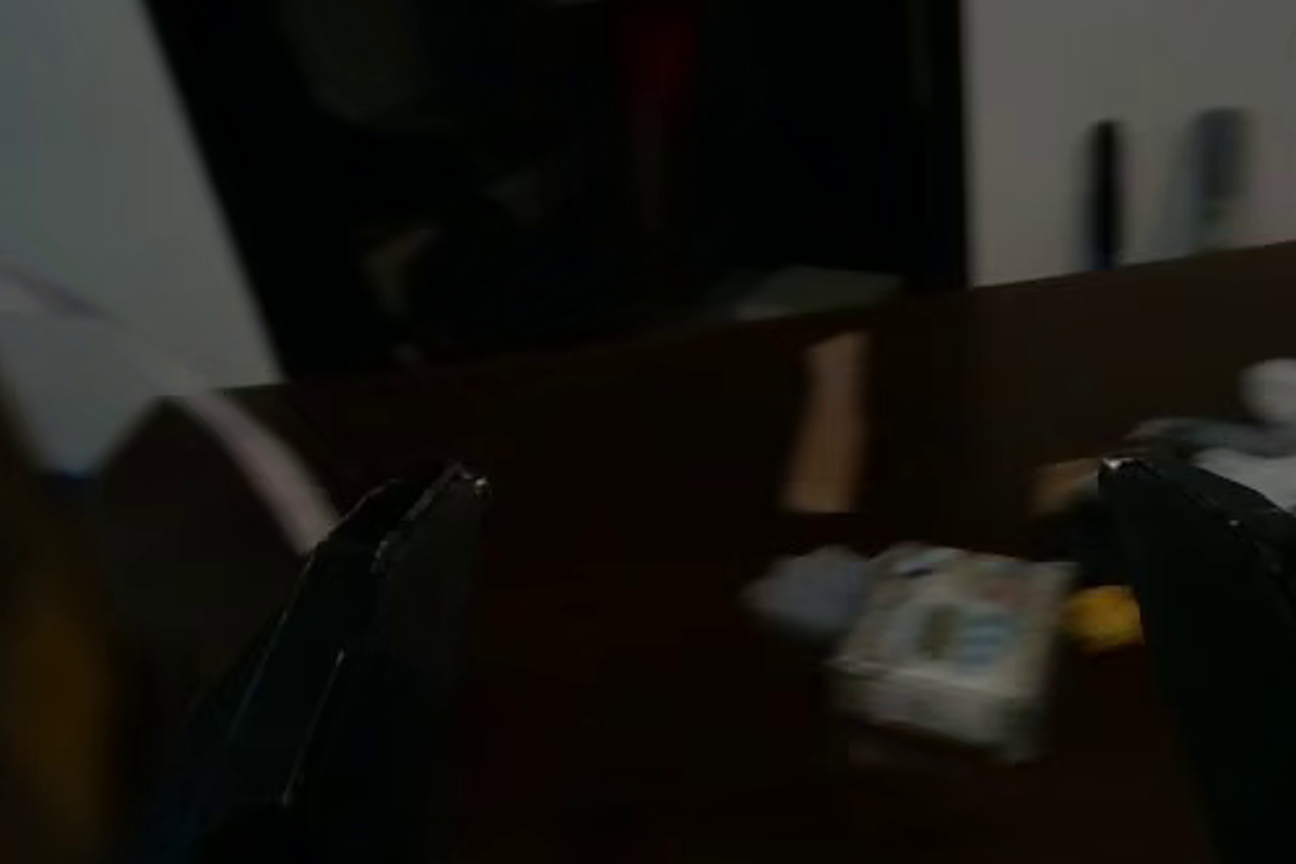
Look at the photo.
object width the package: 69 mm
viewer distance to the package: 363 mm
